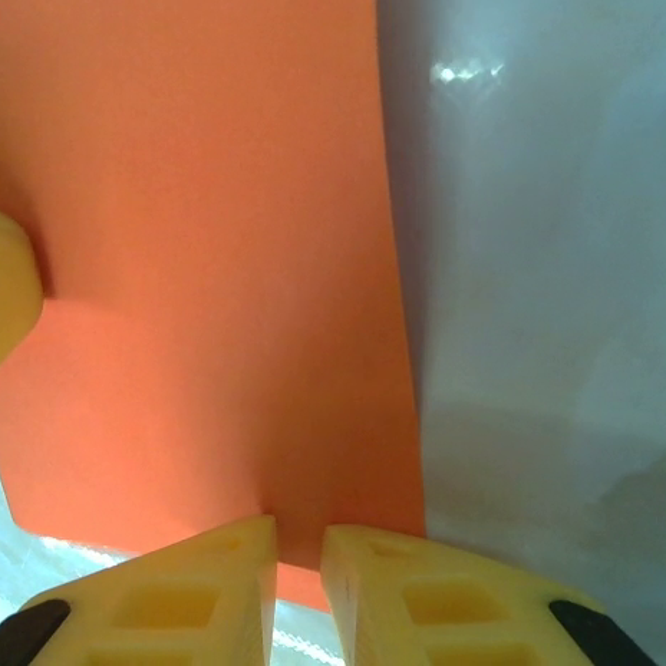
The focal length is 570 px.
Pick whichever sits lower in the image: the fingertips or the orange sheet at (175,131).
The fingertips.
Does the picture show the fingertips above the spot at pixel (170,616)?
Yes.
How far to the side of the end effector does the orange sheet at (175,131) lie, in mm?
Left: 17 mm.
